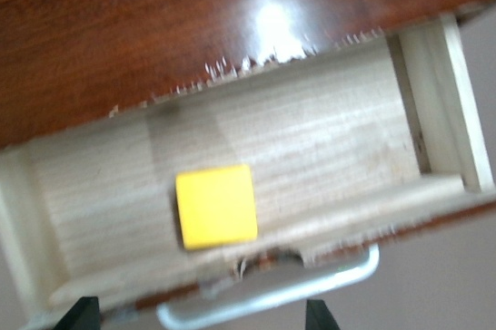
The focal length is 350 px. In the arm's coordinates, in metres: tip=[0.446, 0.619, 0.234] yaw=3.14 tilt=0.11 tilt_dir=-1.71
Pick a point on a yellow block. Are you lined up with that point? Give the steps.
Yellow block: at (215, 200)
Where the gripper would land: (209, 281)
Gap right in the image ≈ 0.004 m
Gap up in the image ≈ 0.046 m
Image right, in the arm's axes = (cos(yaw), sin(yaw)) = (cos(3.14), sin(3.14)) = (-1.000, 0.002)
Image up, in the arm's axes = (-sin(yaw), cos(yaw)) = (-0.002, -1.000)
Move = gap right · image right + gap up · image up = 0.004 · (-1.000, 0.002) + 0.046 · (-0.002, -1.000) = (-0.004, -0.046) m
Goal = tip + move = (0.446, 0.619) + (-0.004, -0.046) = (0.442, 0.573) m
Distance to move = √((-0.004)² + (-0.046)²) = 0.046 m
Lined up (within 0.02 m)? 0.046 ≥ 0.02, so no
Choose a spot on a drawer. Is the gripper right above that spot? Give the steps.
Drawer: at (359, 138)
Where the gripper would land: (209, 281)
Gap right in the image ≈ 0.117 m
Gap up in the image ≈ 0.090 m
Image right, in the arm's axes = (cos(yaw), sin(yaw)) = (cos(3.14), sin(3.14)) = (-1.000, 0.002)
Image up, in the arm's axes = (-sin(yaw), cos(yaw)) = (-0.002, -1.000)
Move = gap right · image right + gap up · image up = 0.117 · (-1.000, 0.002) + 0.090 · (-0.002, -1.000) = (-0.117, -0.090) m
Goal = tip + move = (0.446, 0.619) + (-0.117, -0.090) = (0.329, 0.529) m
Distance to move = √((-0.117)² + (-0.090)²) = 0.148 m
Lined up (within 0.02 m)? 0.148 ≥ 0.02, so no
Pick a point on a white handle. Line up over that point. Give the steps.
White handle: at (175, 319)
Where the gripper would land: (209, 281)
Gap right in the image ≈ -0.025 m
Gap up in the image ≈ -0.038 m
Image right, in the arm's axes = (cos(yaw), sin(yaw)) = (cos(3.14), sin(3.14)) = (-1.000, 0.002)
Image up, in the arm's axes = (-sin(yaw), cos(yaw)) = (-0.002, -1.000)
Move = gap right · image right + gap up · image up = -0.025 · (-1.000, 0.002) + (-0.038) · (-0.002, -1.000) = (0.025, 0.038) m
Goal = tip + move = (0.446, 0.619) + (0.025, 0.038) = (0.471, 0.657) m
Distance to move = √(0.025² + 0.038²) = 0.045 m
Lined up before the move (within 0.02 m)? 0.045 ≥ 0.02, so no
